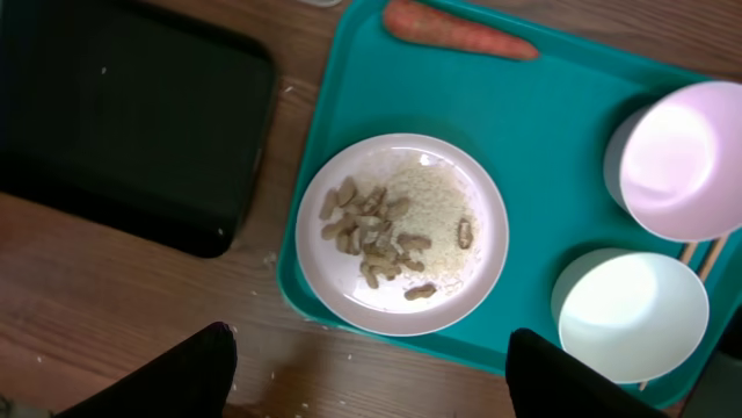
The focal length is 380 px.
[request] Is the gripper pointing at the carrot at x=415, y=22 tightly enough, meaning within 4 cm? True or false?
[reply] False.
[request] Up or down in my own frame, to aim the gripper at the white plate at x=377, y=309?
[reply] Down.
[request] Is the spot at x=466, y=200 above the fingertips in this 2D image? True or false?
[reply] True.
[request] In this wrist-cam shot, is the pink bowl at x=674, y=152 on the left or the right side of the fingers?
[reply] Right.
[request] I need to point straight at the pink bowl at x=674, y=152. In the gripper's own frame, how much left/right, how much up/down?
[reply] Right 25.6 cm; down 2.4 cm.
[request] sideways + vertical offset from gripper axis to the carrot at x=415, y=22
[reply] Right 3.3 cm; up 7.4 cm.
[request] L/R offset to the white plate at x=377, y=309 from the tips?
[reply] Right 0.5 cm.
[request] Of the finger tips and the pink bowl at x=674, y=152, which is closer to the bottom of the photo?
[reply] The finger tips.
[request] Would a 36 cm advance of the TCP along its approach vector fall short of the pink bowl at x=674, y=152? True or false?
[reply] False.
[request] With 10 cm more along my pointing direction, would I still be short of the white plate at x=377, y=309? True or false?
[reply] True.
